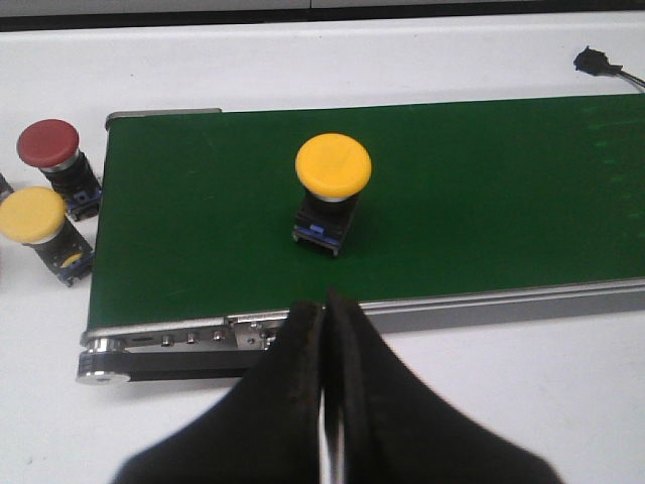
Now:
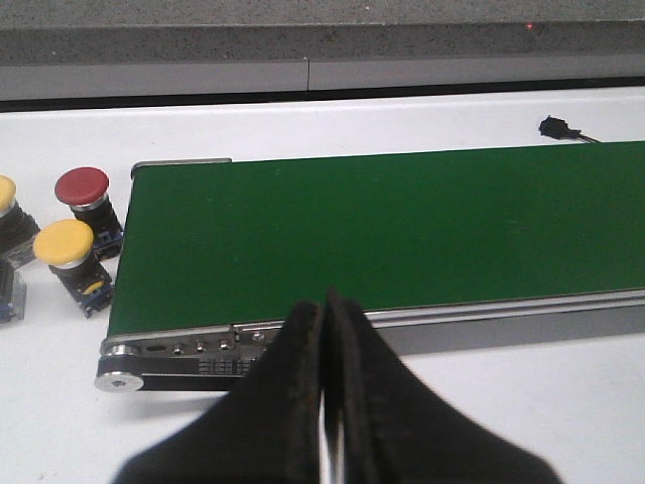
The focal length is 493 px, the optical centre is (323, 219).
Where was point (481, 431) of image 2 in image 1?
on the gripper
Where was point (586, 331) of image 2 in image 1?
[607, 308]
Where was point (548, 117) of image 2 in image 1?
[587, 48]
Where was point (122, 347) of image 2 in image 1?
[104, 341]
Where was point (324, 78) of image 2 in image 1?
out of view
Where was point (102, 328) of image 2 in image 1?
[84, 300]
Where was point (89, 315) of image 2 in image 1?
[70, 284]
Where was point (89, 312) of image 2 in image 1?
[70, 281]
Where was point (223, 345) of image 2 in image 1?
[216, 337]
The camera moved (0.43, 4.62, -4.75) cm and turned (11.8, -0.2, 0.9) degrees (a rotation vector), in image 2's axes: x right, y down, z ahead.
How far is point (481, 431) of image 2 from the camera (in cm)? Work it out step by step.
Match in image 1: it moves with the camera, so can't triangulate
Estimated depth ≈ 6.7 cm
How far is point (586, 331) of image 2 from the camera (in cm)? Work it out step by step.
Match in image 1: (607, 308)
Lens distortion: small
Corrected for the turn = (607, 308) rotated by (-11.8, 0.2, -0.9) degrees = (629, 414)
Disparity in y = 414 − 331 = 83 px
Pixels from centre = 414 − 219 = 195 px
Depth = (focal length × move down − pixels from centre × move ahead) ÷ disparity = (493 × 4.62 − 195 × (-4.75)) ÷ 83 = (2277.66 − (-926.25)) ÷ 83 = 3203.91 ÷ 83 = 38.6 cm
